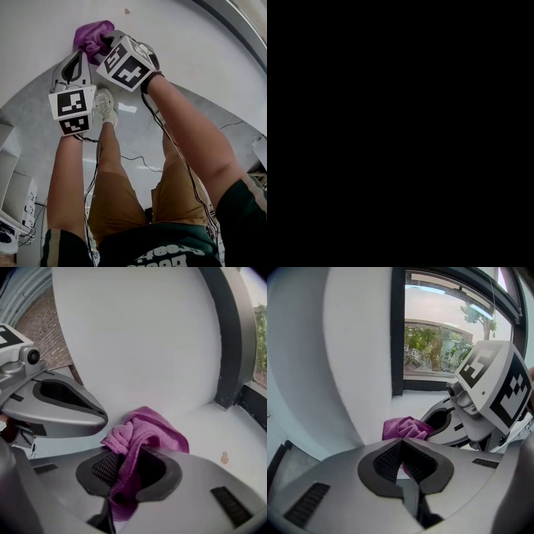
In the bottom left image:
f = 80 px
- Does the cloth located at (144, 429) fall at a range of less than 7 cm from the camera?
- no
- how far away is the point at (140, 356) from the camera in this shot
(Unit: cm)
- about 9.3 cm
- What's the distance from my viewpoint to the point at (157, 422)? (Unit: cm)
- about 10.8 cm
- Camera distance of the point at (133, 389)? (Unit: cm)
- about 11.4 cm
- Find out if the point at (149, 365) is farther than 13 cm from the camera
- no
